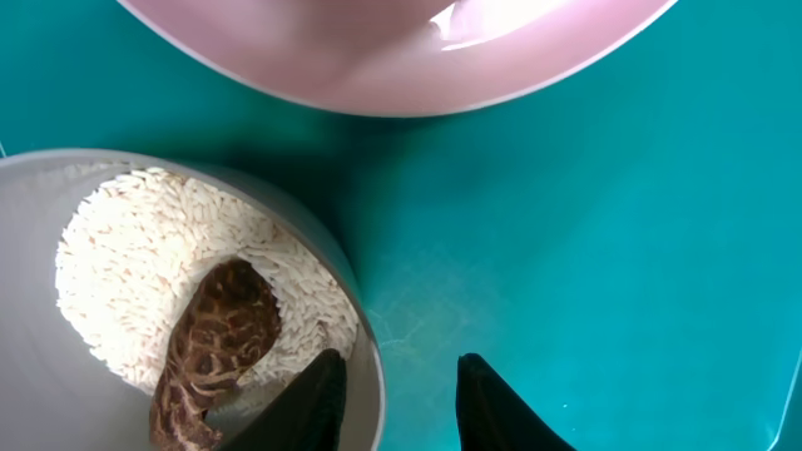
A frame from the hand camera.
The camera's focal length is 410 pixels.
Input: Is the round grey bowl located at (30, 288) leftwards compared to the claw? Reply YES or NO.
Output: YES.
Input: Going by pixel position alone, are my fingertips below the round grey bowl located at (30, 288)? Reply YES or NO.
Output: YES.
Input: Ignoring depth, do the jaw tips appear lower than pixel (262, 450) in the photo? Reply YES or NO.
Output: NO.
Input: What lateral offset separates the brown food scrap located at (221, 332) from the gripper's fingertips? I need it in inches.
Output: 2.0 in to the left.
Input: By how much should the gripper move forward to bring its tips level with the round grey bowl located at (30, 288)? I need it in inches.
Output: Around 1.1 in.
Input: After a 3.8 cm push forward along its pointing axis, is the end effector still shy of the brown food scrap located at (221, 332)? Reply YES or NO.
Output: NO.
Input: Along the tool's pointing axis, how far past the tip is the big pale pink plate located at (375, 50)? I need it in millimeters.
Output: Around 46 mm.
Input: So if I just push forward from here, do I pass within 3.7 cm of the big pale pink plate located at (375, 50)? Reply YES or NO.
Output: NO.
